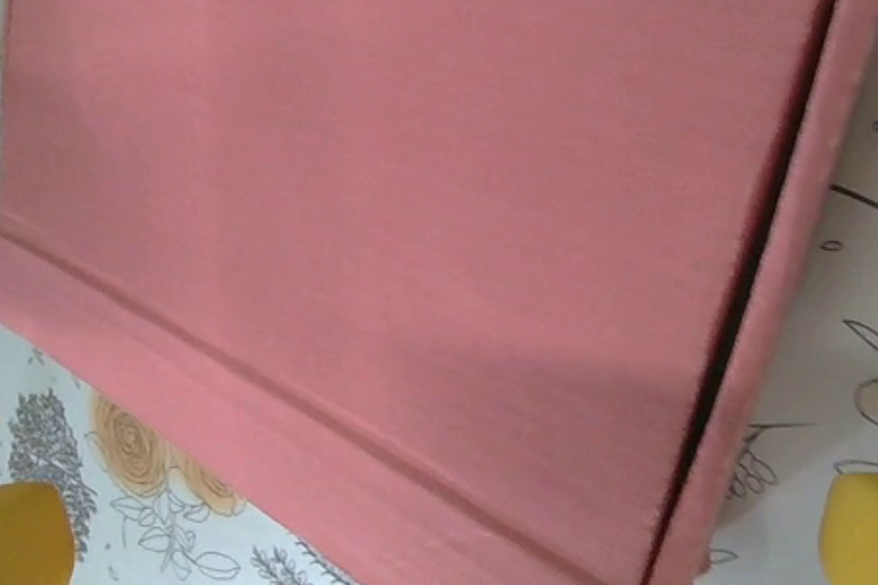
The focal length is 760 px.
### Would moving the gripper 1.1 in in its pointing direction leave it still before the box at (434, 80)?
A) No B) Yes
B) Yes

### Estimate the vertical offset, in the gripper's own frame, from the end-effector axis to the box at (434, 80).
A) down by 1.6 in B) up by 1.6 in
B) up by 1.6 in

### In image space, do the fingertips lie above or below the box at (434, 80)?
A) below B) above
A) below

